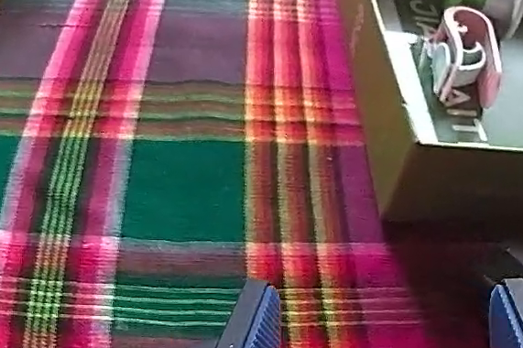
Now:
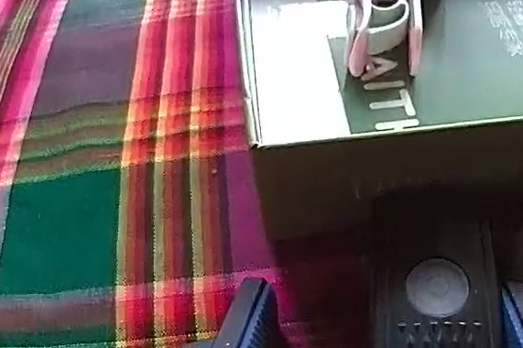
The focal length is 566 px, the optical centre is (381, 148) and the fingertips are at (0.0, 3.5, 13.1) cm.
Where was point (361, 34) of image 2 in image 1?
[454, 69]
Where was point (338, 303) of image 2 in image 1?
[439, 277]
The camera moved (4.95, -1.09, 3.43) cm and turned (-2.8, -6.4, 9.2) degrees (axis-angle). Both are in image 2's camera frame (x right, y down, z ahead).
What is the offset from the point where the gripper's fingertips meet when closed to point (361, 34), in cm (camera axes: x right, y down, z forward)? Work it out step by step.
Same point in image 1: (454, 69)
Lens distortion: small
Corrected for the turn = (454, 69) rotated by (2.8, 6.4, -9.2) degrees = (504, 23)
Parallax in x = 504 - 361 = 143 px
Pixels from centre = 504 - 381 = 123 px
Depth = (focal length · move right - pixels from centre · move ahead) / parallax = (566 · 4.95 - 123 · 3.43) / 143 = (2801.7 - 421.89) / 143 = 2379.81 / 143 = 16.6 cm
Right of the camera = (x - centre x) · depth / focal length = (361 - 381) · 16.6 / 566 = -0.6 cm
Down from the camera = (y - centre y) · depth / focal length = (34 - 148) · 16.6 / 566 = -3.3 cm
Offset = (right, down, depth) - fingertips = (-0.6, -3.3, 16.6) - (0.0, 3.5, 13.1) = (-0.6, -6.8, 3.5) cm
Would closing now pinch that exact spot? no
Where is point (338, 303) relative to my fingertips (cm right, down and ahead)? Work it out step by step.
Same point in image 1: (439, 277)
Lens distortion: small
Corrected for the turn = (439, 277) rotated by (2.8, 6.4, -9.2) degrees = (521, 234)
Parallax in x = 521 - 338 = 183 px
Pixels from centre = 521 - 381 = 140 px
Depth = (focal length · move right - pixels from centre · move ahead) / parallax = (566 · 4.95 - 140 · 3.43) / 183 = (2801.7 - 480.2) / 183 = 2321.5 / 183 = 12.7 cm
Right of the camera = (x - centre x) · depth / focal length = (338 - 381) · 12.7 / 566 = -1.0 cm
Down from the camera = (y - centre y) · depth / focal length = (303 - 148) · 12.7 / 566 = 3.5 cm
Offset = (right, down, depth) - fingertips = (-1.0, 3.5, 12.7) - (0.0, 3.5, 13.1) = (-1.0, 0.0, -0.4) cm
Would closing now pinch that exact spot? yes
